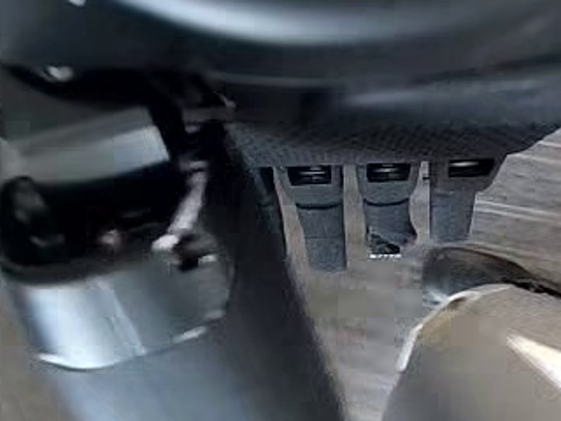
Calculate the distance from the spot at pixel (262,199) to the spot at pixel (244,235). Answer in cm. 0.8 centimeters or so.
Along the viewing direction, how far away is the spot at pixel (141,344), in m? About 0.062 meters from the camera.
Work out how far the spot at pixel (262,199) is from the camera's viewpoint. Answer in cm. Approximately 7.3 centimeters.
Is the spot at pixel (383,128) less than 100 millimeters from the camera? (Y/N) Y
